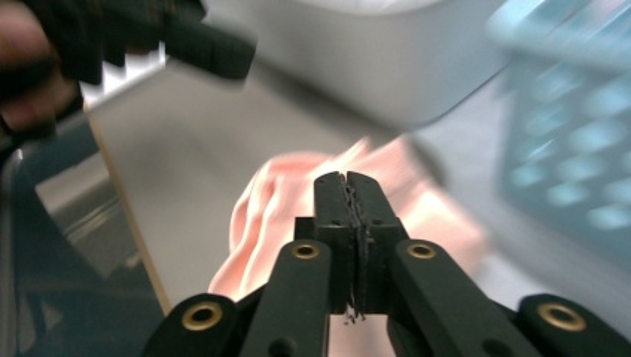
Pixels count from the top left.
Q: I need to know: is point column 465, row 238 over 0.09m from the camera? (yes/no)
A: yes
Q: So which is further, point column 624, row 128 or point column 305, row 278?
A: That would be point column 624, row 128.
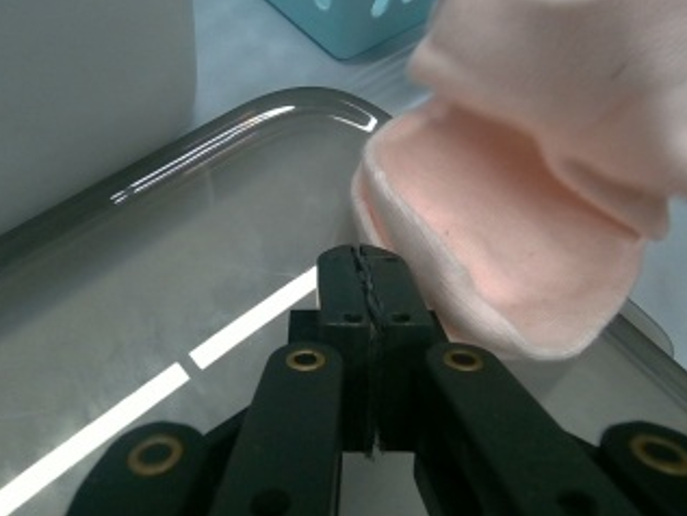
Q: I need to know: is point column 24, row 178 over 0.08m from the camera? (yes/no)
A: yes
Q: So which is further, point column 24, row 191 or point column 284, row 215?
A: That would be point column 284, row 215.
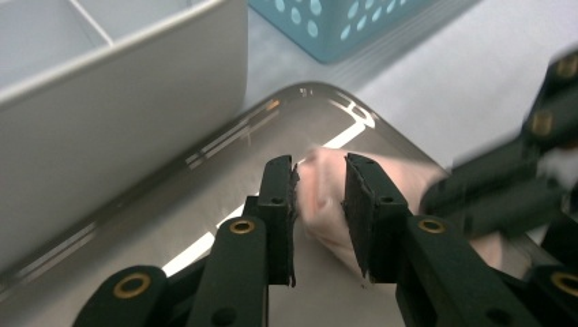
Q: I need to know: is point column 351, row 134 over 0.12m from the camera? (yes/no)
A: yes
Q: So which is further, point column 164, row 157 or point column 319, row 91?
A: That would be point column 319, row 91.
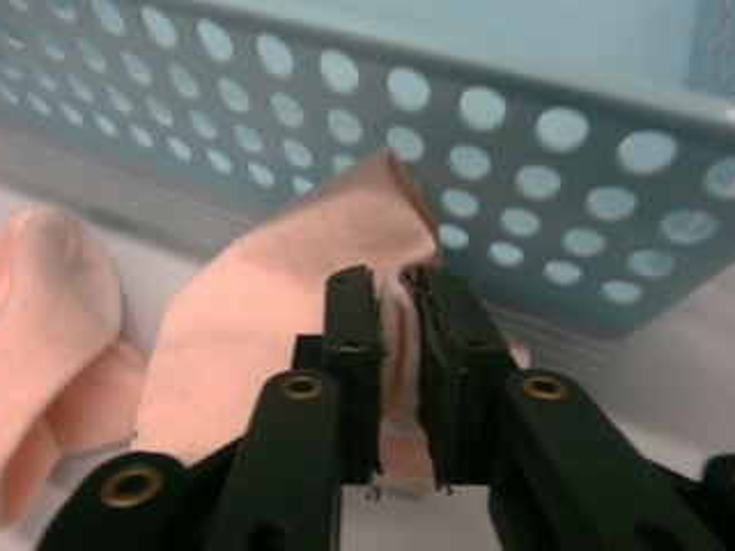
Q: I need to know: is point column 543, row 297 over 0.091m from the camera? (yes/no)
A: yes
Q: So which is further, point column 274, row 435 or point column 568, row 246?
A: That would be point column 568, row 246.
